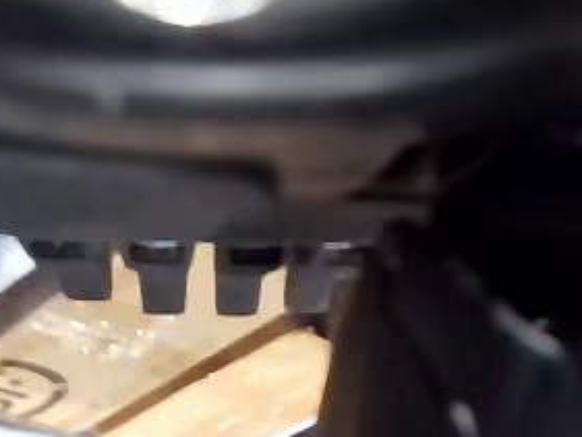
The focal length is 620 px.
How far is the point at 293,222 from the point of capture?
0.249ft

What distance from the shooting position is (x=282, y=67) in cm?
5.1

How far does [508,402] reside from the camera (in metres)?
0.044

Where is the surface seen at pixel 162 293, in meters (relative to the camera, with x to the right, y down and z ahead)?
(-0.029, 0.017, 0.136)

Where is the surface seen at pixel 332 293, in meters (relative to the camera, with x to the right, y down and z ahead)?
(0.006, 0.012, 0.095)

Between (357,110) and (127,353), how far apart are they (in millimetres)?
321

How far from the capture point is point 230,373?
15.50 inches

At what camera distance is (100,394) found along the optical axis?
378 mm

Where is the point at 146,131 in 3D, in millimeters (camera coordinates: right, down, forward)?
(-13, -8, 56)

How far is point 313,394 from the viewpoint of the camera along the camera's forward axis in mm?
436

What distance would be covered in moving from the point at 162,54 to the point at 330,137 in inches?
0.65

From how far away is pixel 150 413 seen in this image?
1.349 feet

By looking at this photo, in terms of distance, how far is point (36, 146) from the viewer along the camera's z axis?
0.055 meters

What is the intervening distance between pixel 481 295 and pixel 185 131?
28 millimetres

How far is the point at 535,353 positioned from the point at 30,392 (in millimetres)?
371

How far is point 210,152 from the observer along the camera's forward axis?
60mm

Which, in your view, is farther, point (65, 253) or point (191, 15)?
point (65, 253)

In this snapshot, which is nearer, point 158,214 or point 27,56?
point 27,56

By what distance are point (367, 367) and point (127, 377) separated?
338mm

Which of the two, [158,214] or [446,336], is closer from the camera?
[446,336]

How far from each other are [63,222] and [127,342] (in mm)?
279

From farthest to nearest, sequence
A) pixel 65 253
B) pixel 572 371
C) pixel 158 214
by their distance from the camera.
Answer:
1. pixel 65 253
2. pixel 158 214
3. pixel 572 371

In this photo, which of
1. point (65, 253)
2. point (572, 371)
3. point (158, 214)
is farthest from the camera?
point (65, 253)
